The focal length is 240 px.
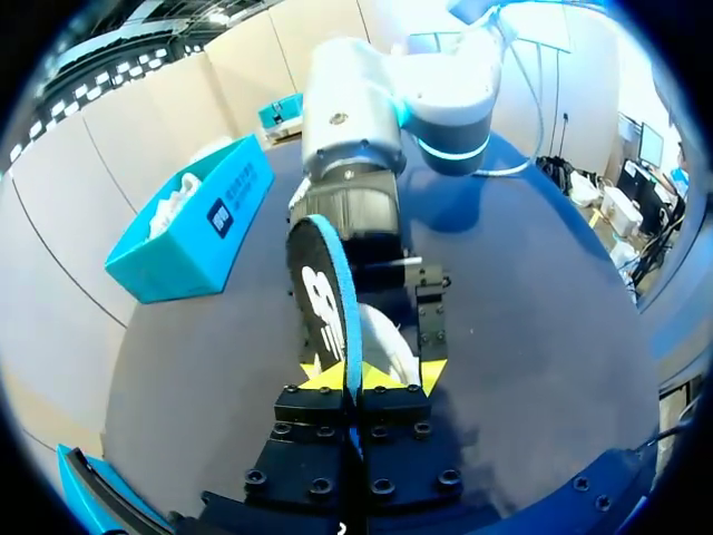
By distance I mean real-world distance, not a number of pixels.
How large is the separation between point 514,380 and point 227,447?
314 mm

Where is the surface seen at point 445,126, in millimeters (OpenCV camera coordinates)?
(88, -142, 184)

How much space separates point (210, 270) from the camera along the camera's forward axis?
1.020 feet

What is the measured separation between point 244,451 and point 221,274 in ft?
0.871

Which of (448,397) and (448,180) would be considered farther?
(448,180)

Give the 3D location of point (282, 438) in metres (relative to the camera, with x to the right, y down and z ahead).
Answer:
(-0.024, 0.056, 0.063)

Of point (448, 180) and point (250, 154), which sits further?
point (250, 154)

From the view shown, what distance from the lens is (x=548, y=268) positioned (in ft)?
0.766

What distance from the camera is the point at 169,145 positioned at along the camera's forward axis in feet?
4.573

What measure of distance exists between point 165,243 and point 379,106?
0.997ft

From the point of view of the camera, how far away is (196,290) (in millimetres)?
330

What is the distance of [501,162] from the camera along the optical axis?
0.402 m

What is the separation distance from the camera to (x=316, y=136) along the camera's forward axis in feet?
0.550

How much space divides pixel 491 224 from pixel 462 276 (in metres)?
0.113

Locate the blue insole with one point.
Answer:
(330, 289)

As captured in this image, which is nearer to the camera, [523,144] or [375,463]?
[375,463]

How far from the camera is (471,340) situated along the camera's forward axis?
213mm

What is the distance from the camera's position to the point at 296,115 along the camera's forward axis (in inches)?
52.67
